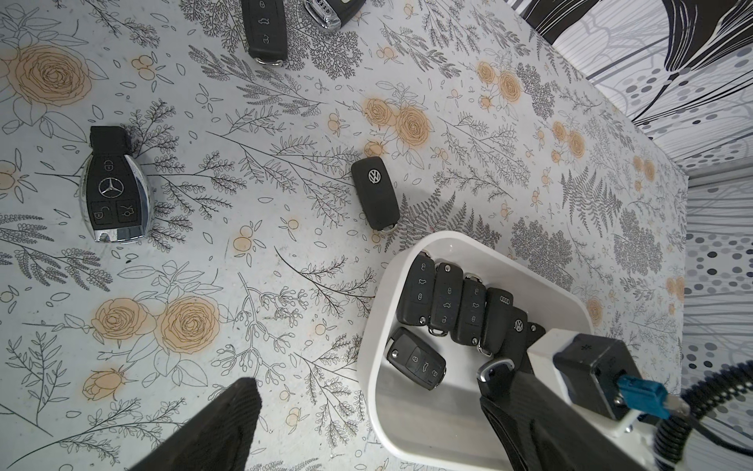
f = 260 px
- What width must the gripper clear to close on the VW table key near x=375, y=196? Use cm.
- Roughly 3.6 cm.
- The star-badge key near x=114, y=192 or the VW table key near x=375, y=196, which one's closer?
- The star-badge key.
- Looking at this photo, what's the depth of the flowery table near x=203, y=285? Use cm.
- Roughly 20.4 cm.
